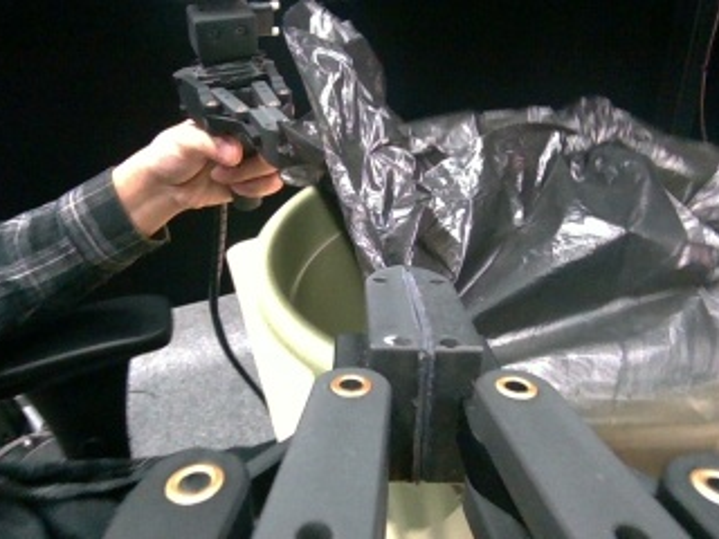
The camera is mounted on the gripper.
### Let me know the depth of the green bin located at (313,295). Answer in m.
Approx. 0.247 metres.

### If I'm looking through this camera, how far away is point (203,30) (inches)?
Approx. 13.1 inches.

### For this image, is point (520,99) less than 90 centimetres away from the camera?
No.

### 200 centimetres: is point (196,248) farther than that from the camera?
No.

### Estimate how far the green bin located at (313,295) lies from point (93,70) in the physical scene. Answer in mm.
Approx. 1075 millimetres.

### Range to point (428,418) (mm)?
Approx. 82 millimetres.

